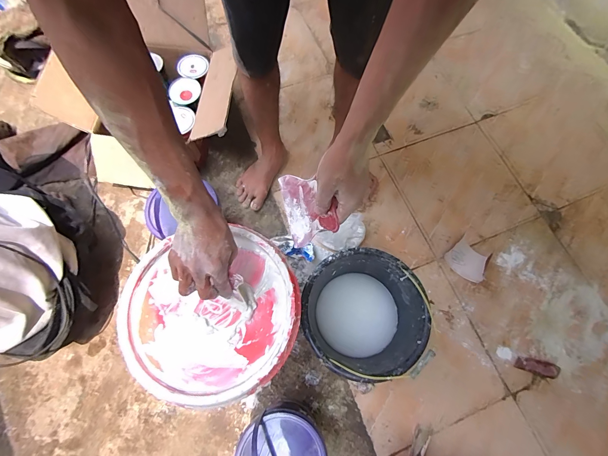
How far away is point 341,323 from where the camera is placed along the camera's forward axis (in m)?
0.833

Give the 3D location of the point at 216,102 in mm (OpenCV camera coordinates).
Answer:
(-247, -355, 849)

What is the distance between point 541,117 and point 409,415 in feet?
3.689

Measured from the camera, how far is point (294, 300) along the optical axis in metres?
0.520

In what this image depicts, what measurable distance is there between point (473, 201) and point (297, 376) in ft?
2.550

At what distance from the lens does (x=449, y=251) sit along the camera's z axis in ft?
3.056

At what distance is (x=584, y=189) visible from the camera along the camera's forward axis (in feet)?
3.358

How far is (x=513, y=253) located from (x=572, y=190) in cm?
34.3

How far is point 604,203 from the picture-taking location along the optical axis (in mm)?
1016

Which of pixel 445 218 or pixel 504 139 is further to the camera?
pixel 504 139

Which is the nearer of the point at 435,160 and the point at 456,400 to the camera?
the point at 456,400

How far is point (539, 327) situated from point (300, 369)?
2.259ft

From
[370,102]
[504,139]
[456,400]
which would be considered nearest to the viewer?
[370,102]

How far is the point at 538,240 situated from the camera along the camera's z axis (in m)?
0.952

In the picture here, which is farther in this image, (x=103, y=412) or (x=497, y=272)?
(x=497, y=272)

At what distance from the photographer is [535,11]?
1.299m

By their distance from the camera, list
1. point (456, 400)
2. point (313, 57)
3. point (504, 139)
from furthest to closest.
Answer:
point (313, 57) → point (504, 139) → point (456, 400)

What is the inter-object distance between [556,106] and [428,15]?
1.186m

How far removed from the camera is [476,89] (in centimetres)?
117.6

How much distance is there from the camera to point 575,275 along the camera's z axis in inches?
35.59

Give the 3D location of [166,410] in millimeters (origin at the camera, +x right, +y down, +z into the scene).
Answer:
(-360, 476, 783)

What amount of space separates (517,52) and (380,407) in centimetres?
143.1

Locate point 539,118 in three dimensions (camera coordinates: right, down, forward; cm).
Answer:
(86.6, -40.3, 110.6)
